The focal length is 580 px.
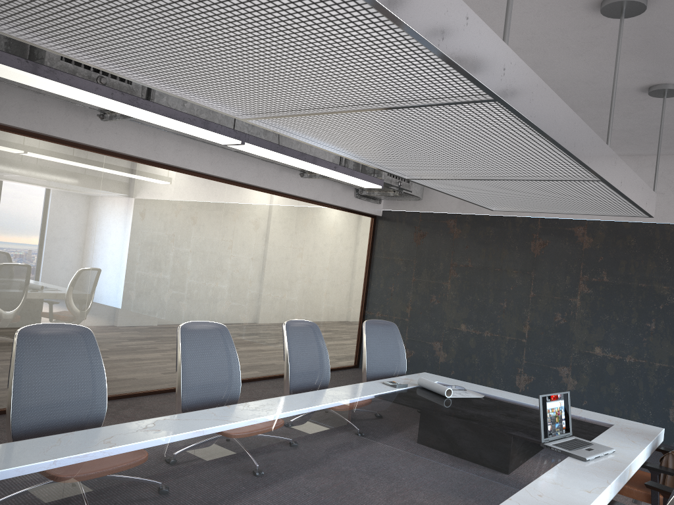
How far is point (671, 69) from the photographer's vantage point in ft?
14.2

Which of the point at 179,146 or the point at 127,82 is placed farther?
the point at 179,146

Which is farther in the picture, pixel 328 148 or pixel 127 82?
pixel 127 82

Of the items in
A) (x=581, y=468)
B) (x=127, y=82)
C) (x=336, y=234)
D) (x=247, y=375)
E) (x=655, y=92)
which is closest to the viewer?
(x=581, y=468)

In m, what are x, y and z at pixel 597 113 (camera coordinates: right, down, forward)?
(2.50, -1.34, 5.61)

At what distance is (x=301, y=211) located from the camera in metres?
7.92

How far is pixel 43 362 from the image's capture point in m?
2.80

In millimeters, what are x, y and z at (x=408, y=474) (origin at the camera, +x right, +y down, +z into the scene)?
(315, 981, 2577)

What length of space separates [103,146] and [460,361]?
5455 mm

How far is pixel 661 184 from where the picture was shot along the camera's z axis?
692cm

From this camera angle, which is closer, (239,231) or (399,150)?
(399,150)

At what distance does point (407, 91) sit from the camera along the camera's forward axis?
2207 millimetres

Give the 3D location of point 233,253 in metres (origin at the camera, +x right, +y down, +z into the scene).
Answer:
(-1.24, 0.01, 6.99)

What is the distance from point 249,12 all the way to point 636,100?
4.55 m

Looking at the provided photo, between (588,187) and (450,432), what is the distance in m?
1.81

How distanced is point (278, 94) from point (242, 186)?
4.61 metres

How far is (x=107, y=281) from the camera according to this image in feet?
18.7

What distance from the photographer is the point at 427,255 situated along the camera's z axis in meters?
8.72

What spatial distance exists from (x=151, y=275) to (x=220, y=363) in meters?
2.76

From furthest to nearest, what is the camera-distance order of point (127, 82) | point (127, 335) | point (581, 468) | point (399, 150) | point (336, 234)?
point (336, 234) > point (127, 335) > point (127, 82) > point (399, 150) > point (581, 468)

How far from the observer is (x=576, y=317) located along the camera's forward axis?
24.2ft

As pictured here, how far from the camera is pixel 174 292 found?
6358 mm

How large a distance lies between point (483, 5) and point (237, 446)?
2.98 m
